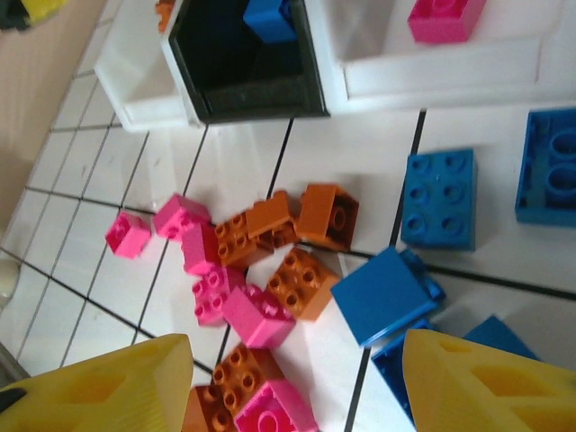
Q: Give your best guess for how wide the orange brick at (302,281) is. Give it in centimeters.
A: About 3.5 centimeters.
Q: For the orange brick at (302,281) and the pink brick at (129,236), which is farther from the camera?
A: The pink brick is more distant.
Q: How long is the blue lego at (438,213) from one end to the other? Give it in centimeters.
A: 4.8 centimeters end to end.
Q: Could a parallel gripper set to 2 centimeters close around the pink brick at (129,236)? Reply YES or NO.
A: NO
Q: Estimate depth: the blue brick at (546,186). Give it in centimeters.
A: Somewhere near 14.7 centimeters.
